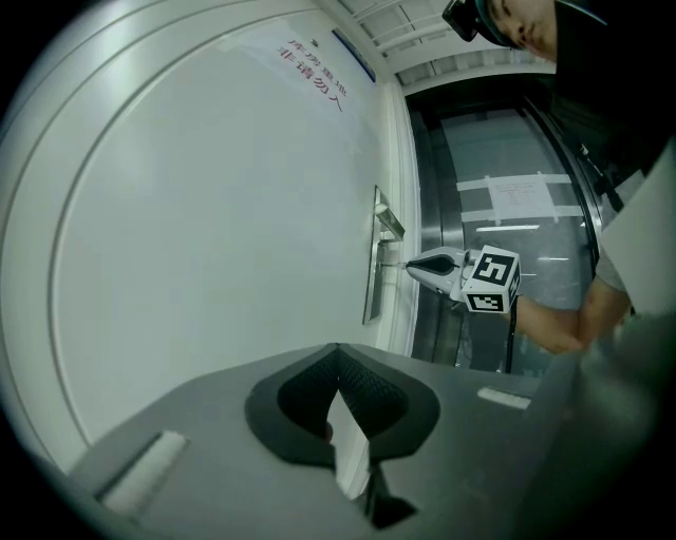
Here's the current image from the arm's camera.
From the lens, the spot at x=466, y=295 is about 19.7 centimeters away.
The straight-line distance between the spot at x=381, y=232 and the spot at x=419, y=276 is 13.3 centimeters.
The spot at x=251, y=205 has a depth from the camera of 15.1 centimeters.
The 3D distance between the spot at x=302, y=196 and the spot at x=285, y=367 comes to 19.7 centimeters.
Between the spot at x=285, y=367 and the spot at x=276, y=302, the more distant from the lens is the spot at x=276, y=302.
